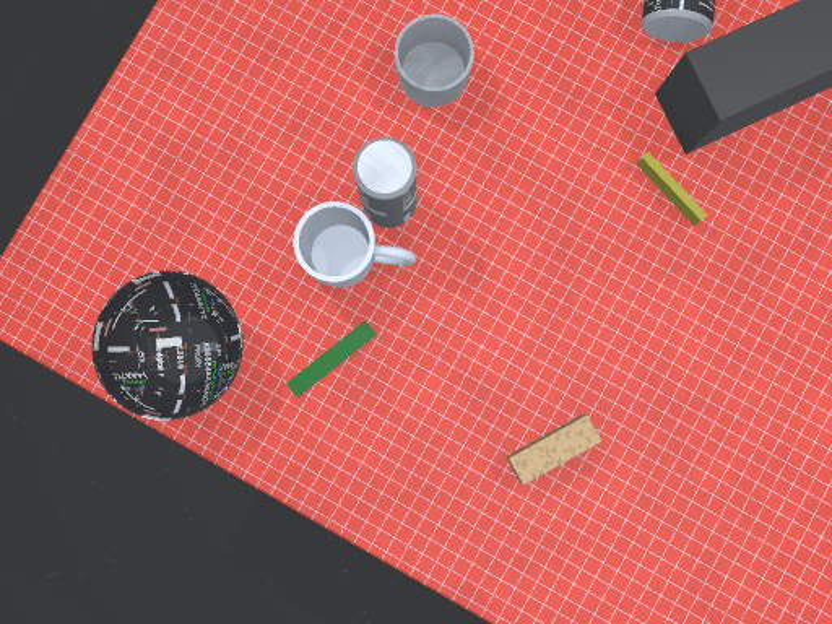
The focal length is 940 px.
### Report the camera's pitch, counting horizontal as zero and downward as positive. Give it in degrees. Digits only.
84

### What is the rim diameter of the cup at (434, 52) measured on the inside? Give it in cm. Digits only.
7

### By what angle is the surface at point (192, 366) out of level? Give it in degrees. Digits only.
0

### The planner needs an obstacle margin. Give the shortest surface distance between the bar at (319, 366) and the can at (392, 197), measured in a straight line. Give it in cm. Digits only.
9

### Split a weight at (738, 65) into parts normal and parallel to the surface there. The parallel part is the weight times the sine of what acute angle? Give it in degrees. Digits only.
0

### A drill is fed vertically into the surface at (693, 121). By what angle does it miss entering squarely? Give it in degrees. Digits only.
90

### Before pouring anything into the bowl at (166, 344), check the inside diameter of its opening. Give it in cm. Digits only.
13

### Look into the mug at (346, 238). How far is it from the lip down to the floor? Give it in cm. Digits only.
7

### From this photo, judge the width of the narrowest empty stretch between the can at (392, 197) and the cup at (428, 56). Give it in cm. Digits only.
7

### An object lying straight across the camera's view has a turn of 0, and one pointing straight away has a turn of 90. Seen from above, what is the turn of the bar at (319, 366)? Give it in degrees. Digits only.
39

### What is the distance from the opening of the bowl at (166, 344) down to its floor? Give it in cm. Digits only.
6

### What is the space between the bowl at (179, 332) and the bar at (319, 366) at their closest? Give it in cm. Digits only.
5

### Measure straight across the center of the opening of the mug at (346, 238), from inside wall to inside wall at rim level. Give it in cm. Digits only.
6

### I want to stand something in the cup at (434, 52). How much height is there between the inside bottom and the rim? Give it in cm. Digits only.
5

